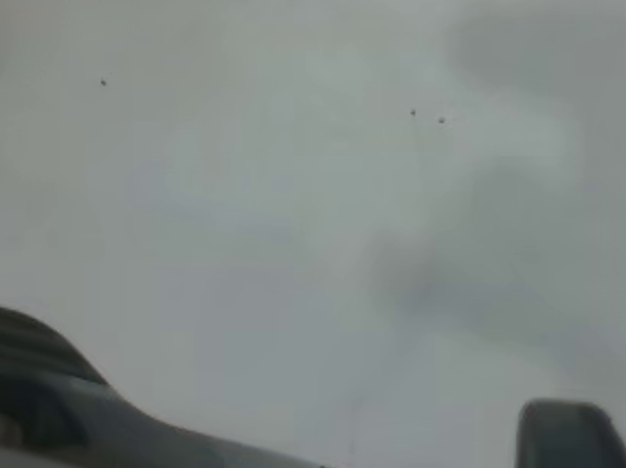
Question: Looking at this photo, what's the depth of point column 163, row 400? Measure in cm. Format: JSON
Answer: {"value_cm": 47.4}

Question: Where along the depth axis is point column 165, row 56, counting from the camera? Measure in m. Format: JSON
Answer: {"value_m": 0.456}

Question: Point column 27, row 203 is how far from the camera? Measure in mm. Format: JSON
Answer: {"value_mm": 467}

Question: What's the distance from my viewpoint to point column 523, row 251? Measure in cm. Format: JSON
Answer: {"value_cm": 45.6}

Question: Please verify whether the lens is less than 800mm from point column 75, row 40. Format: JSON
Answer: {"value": true}

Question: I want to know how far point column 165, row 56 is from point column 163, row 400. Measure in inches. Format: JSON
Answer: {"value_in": 4.8}

